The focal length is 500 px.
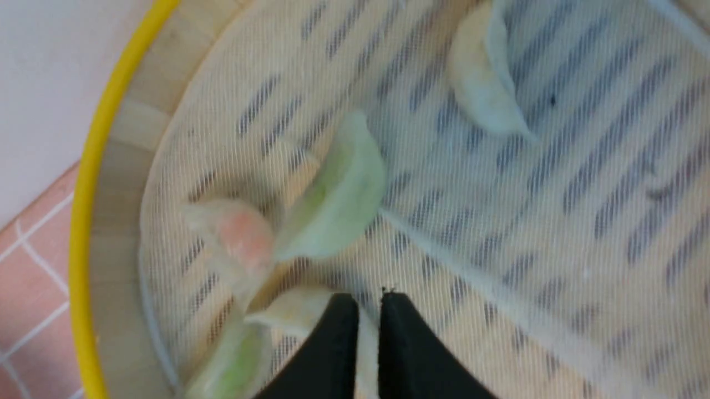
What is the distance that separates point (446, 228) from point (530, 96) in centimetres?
5.3

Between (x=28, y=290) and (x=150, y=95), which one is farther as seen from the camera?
(x=28, y=290)

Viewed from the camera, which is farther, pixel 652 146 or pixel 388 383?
pixel 652 146

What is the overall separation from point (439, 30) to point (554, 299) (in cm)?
10.2

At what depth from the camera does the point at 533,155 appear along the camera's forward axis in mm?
174

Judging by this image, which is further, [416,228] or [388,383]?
[416,228]

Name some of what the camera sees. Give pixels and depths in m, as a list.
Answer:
- green dumpling [339,200]: 0.172 m
- steamer basket [80,221]: 0.169 m

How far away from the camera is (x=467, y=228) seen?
179 mm

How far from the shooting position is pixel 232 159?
0.598 feet

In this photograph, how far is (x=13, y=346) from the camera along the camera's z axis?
0.827 ft

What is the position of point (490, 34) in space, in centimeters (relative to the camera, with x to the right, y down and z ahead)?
(4.5, -5.8, 17.1)

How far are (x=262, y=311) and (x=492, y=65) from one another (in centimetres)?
12.0

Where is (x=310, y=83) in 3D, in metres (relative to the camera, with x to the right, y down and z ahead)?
(-0.017, -0.045, 0.186)

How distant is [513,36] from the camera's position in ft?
0.56

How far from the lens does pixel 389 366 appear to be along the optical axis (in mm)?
95

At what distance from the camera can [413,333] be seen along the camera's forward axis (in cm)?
9.4

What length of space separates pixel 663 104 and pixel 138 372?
203 mm

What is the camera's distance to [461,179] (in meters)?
0.18
